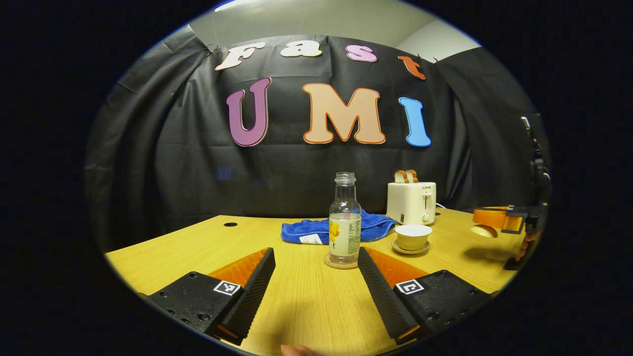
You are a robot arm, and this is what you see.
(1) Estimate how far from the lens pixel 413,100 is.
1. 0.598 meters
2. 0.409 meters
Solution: 1. 0.598 meters
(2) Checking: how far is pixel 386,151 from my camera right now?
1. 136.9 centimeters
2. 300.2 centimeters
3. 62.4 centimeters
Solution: 3. 62.4 centimeters
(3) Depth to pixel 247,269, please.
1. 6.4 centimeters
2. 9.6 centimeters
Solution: 2. 9.6 centimeters
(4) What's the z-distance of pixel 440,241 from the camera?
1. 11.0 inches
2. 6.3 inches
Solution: 1. 11.0 inches
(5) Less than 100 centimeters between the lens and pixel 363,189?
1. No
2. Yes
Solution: 2. Yes
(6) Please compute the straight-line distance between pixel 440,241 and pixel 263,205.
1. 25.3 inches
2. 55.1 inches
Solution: 1. 25.3 inches
